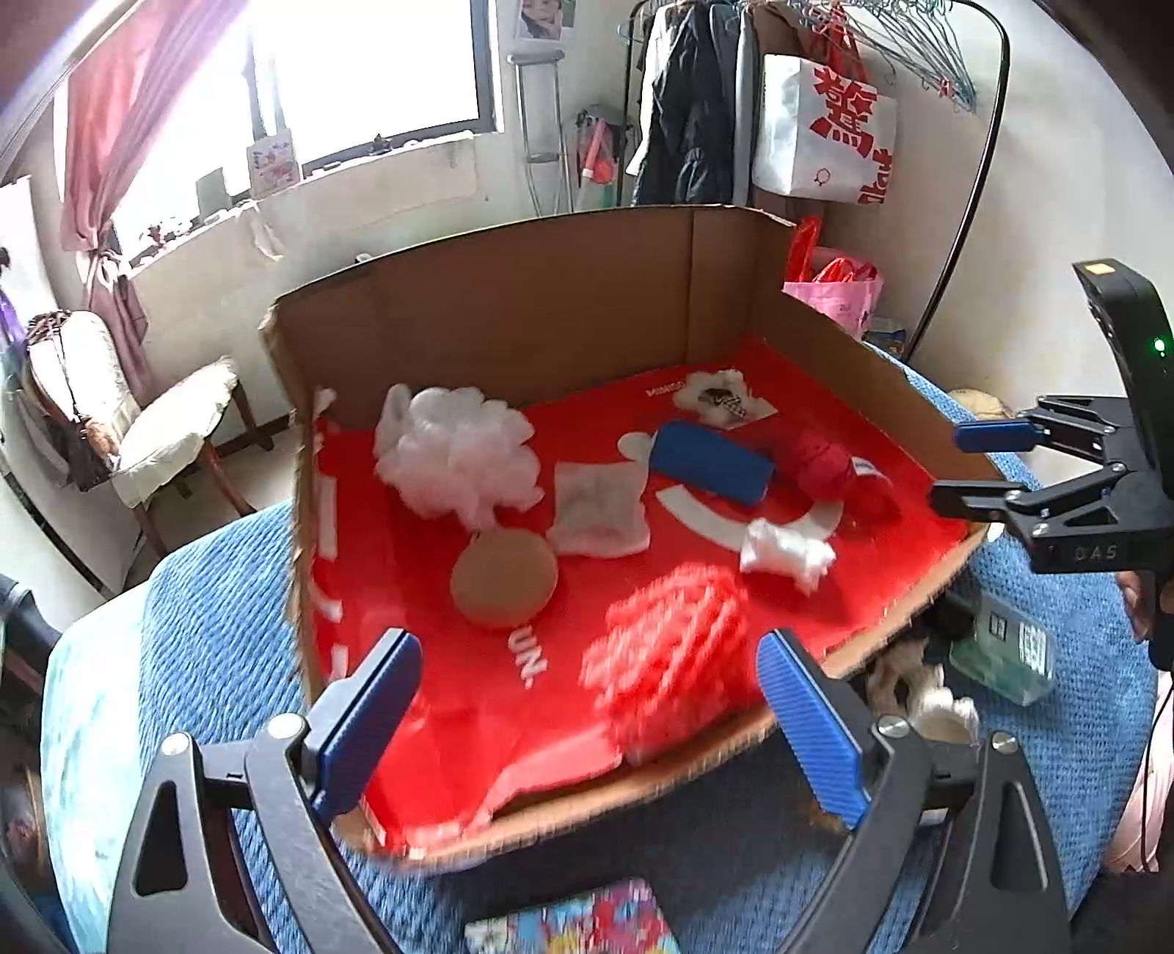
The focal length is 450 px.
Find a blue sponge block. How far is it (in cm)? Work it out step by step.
Pixel: (708, 461)
Endpoints: (655, 439), (767, 487)
Size in pixels = √((767 - 655)² + (487 - 439)²) = 122 px
Physical size ≈ 7.7 cm
Depth = focal length · physical size / size in pixels = 450 · 7.7 / 122 = 28.4 cm
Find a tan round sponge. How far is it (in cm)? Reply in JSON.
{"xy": [503, 579], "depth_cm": 22.3}
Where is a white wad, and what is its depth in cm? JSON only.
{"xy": [785, 551], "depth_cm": 21.3}
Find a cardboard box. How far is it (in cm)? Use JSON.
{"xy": [513, 293], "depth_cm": 26.0}
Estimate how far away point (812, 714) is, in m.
0.08
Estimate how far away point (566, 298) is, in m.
0.28
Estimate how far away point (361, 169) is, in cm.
104.2
